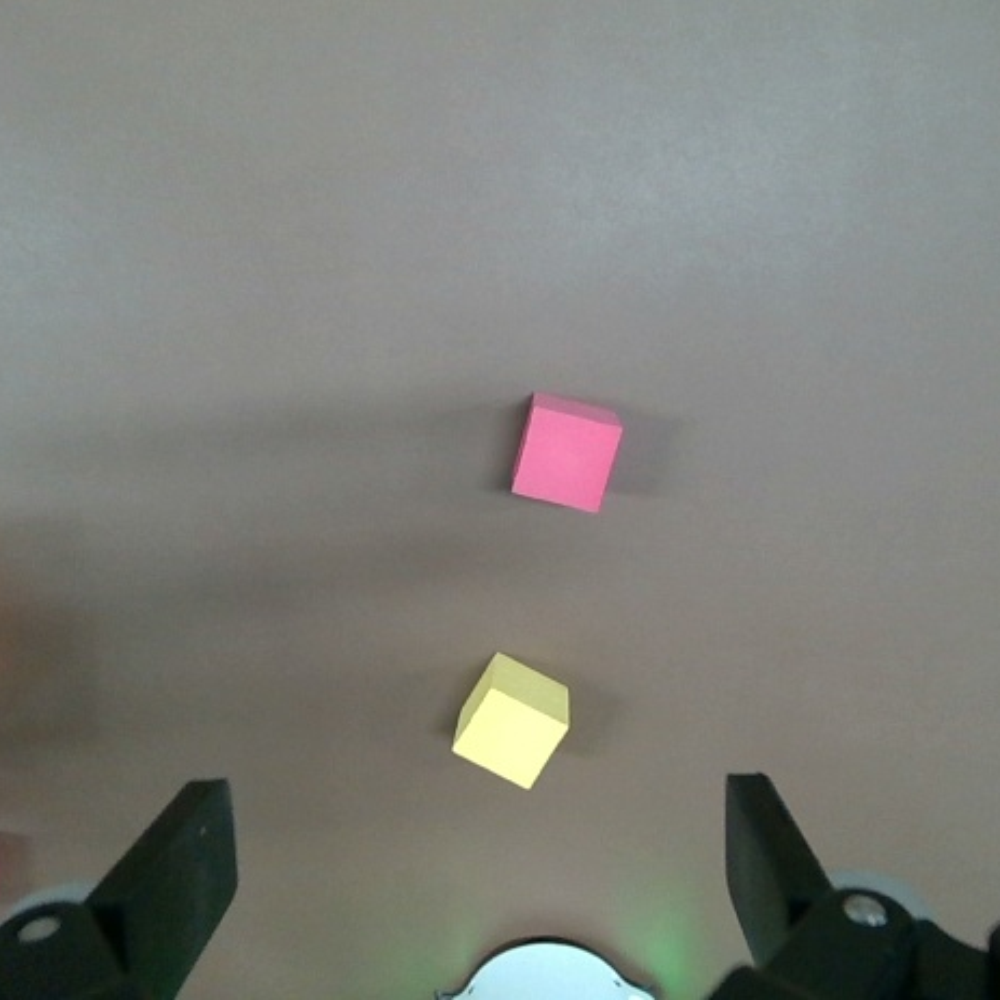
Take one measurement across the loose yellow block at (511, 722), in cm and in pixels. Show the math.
Physical size ≈ 7.9 cm
Edges: (487, 769), (539, 672)
Apparent size = √((539 - 487)² + (769 - 672)²) = 110 px
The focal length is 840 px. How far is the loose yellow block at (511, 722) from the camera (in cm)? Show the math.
Distance = focal length · physical size / apparent size = 840 · 7.9 / 110 = 60.3 cm
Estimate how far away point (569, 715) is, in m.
0.65
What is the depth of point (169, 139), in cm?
55.3
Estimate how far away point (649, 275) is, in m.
0.57
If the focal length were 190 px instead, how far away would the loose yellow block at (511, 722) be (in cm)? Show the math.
Distance = focal length · physical size / apparent size = 190 · 7.9 / 110 = 13.6 cm
